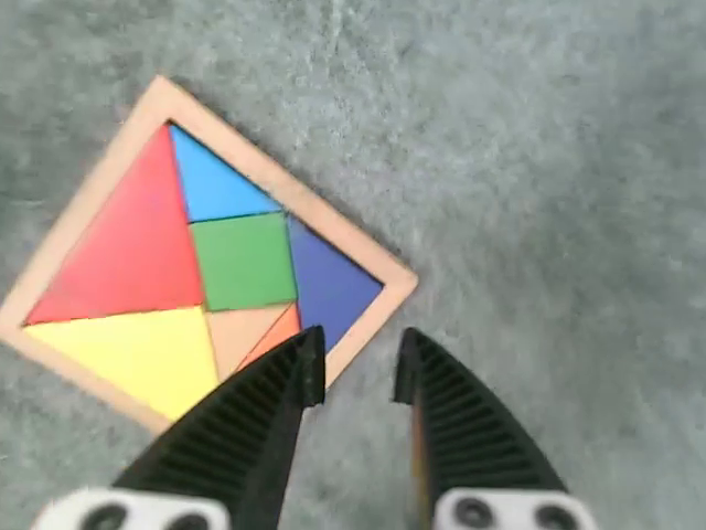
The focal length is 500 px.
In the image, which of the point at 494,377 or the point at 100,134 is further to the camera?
the point at 494,377

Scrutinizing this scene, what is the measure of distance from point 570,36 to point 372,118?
0.082m

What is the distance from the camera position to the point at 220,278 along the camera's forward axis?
7.65 inches

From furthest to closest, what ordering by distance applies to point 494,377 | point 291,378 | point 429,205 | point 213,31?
point 494,377
point 429,205
point 213,31
point 291,378

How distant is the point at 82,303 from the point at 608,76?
22.4 centimetres

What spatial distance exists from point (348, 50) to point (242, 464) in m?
0.152

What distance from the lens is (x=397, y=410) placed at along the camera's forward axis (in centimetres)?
23.1

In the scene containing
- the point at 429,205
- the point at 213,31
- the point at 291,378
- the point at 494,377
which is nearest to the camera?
the point at 291,378

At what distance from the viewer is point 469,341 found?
0.225 m

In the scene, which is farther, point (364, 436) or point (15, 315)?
point (364, 436)

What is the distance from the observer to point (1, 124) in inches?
7.11

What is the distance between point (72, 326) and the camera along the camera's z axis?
0.641 ft

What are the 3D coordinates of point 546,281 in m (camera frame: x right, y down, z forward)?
(0.081, 0.007, 0.220)

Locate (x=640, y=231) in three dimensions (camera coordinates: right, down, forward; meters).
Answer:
(0.121, -0.015, 0.219)

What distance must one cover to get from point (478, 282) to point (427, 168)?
5.5 centimetres

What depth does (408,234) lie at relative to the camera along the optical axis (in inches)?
8.19

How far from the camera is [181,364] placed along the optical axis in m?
0.204

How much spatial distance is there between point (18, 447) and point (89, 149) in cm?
13.6

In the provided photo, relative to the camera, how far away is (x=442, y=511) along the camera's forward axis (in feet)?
0.244

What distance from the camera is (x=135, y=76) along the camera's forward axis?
18.0 cm

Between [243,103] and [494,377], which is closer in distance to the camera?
[243,103]

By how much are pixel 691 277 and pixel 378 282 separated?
14.5 cm

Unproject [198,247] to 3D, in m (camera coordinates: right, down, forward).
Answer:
(-0.063, -0.007, 0.190)
